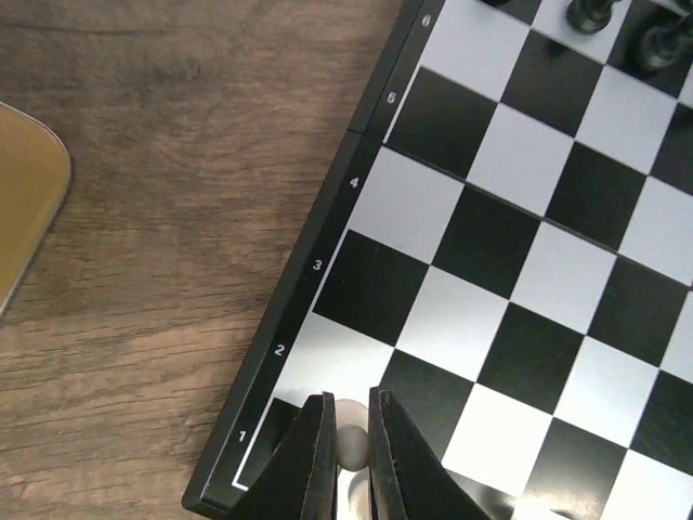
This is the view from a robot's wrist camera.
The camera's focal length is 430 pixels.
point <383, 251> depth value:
14.9 cm
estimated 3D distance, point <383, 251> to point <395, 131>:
4.3 cm
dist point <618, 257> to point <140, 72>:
19.2 cm
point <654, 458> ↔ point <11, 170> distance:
24.7 cm
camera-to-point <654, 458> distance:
15.4 cm
